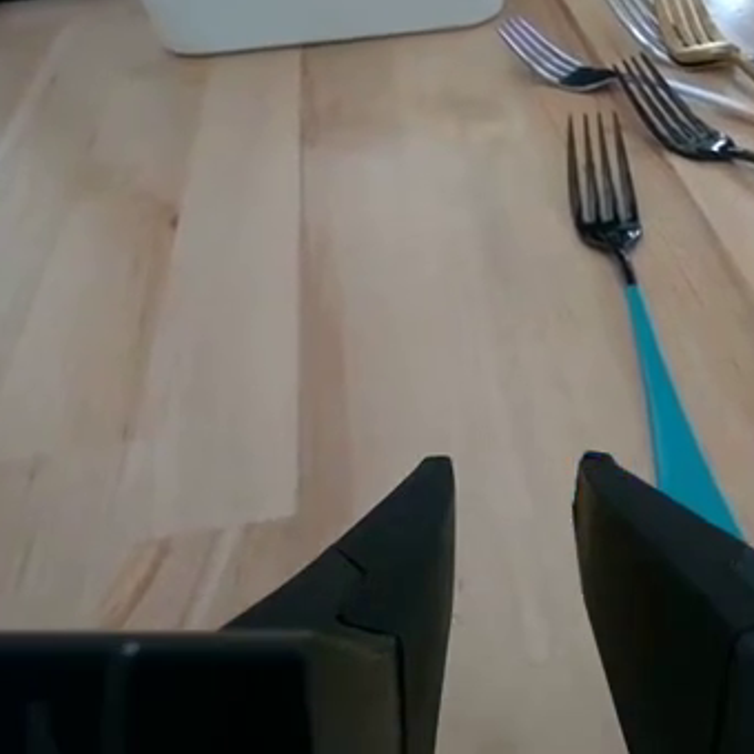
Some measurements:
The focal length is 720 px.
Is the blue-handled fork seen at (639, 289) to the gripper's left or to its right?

right

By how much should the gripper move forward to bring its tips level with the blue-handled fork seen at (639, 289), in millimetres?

120 mm

